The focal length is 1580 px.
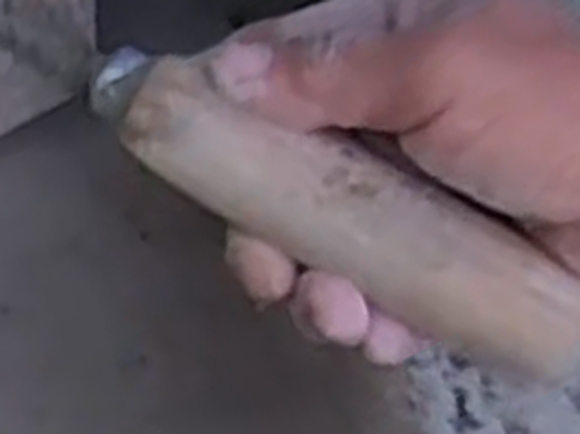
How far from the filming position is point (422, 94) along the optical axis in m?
0.36

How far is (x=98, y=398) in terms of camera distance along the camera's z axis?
1.437 feet

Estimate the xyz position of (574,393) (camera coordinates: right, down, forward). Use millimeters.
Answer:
(94, 58, 527)

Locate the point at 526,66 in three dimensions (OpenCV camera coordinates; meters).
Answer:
(0.051, -0.033, 0.343)

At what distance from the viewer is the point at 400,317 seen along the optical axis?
0.38 meters

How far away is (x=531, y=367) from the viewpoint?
374mm

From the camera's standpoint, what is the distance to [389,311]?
1.236 feet

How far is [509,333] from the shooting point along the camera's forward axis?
0.37 metres

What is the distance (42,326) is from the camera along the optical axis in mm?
435

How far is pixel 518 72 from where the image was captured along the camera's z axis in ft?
1.13

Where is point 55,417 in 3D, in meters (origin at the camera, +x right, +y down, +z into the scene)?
(-0.065, 0.055, 0.434)

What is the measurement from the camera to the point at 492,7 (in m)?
0.36
